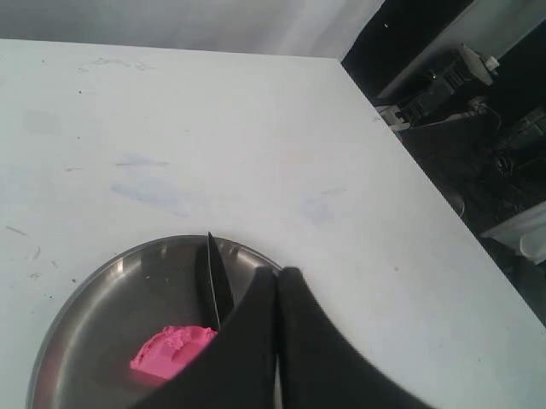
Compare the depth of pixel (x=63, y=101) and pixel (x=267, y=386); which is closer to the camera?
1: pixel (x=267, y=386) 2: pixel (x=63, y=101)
1

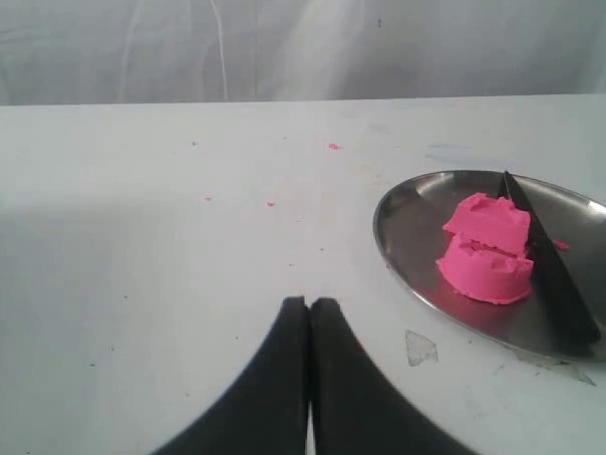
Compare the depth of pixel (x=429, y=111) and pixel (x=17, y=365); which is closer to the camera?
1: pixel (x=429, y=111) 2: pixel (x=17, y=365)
2

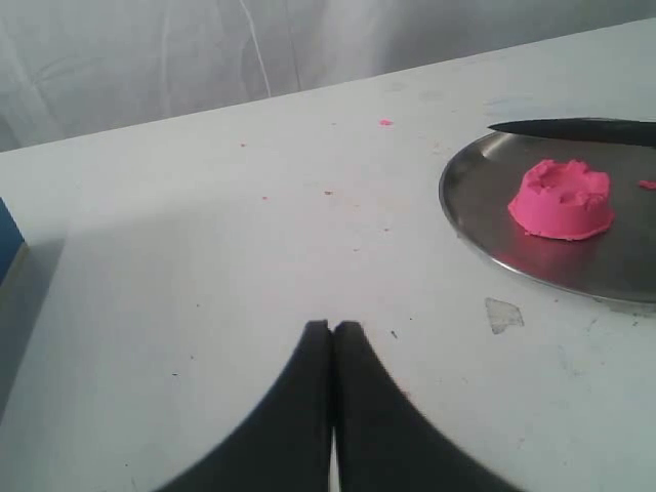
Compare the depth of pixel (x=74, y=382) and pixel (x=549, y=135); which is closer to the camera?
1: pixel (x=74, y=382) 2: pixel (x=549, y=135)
1

